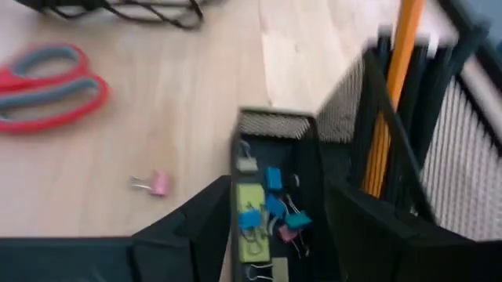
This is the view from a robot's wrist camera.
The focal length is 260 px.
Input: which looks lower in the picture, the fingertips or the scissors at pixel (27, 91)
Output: In the picture, the fingertips appear lower than the scissors at pixel (27, 91).
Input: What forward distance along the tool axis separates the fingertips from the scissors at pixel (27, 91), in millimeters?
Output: The forward distance from the fingertips along the tool axis to the scissors at pixel (27, 91) is 71 mm.
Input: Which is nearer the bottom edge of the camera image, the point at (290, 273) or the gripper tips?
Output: The point at (290, 273) is closer to the bottom edge than the gripper tips.
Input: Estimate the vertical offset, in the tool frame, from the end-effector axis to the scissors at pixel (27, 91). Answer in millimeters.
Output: In the end effector's frame, the vertical correction needed to align with the scissors at pixel (27, 91) is 29 mm up.
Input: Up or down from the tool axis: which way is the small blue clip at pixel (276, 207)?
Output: For pointing at the small blue clip at pixel (276, 207), the required vertical shift in the gripper frame is down.
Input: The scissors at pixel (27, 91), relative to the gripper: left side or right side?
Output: To center on the scissors at pixel (27, 91), the arm must translate left.
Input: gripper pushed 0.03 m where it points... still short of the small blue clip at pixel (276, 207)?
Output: yes
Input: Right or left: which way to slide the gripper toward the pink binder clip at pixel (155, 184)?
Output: To grasp the pink binder clip at pixel (155, 184), the jaws have to slide left.
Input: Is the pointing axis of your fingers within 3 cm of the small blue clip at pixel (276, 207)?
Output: no
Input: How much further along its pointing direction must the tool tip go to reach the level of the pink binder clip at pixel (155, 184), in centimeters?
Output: Looking down the gripper's axis, the fingertips are behind the pink binder clip at pixel (155, 184) by 4.9 cm.
